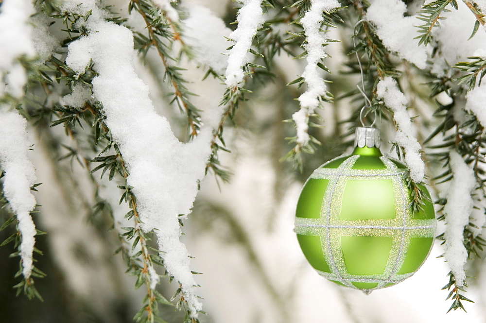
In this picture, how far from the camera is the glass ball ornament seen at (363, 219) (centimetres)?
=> 22.9
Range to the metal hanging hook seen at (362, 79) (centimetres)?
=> 25.1
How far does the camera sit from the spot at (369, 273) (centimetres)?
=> 23.6
